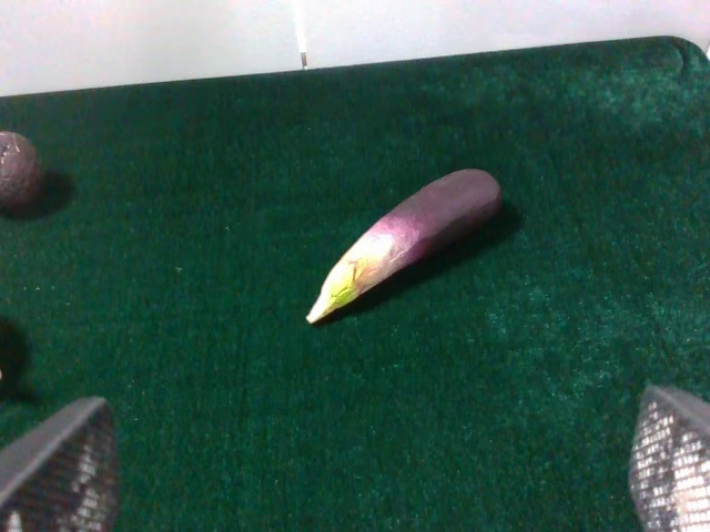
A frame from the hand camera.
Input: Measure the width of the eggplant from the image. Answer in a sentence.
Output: From the image, the width of the eggplant is estimated at 1.5in.
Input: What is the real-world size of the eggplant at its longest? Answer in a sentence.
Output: The real-world length of the eggplant comes to approximately 5.9in.
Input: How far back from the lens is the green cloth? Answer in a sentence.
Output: The camera's distance to the green cloth comes out to 17.2in.
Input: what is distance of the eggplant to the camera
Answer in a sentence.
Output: Looking through the camera, the eggplant is about 18.4in away.
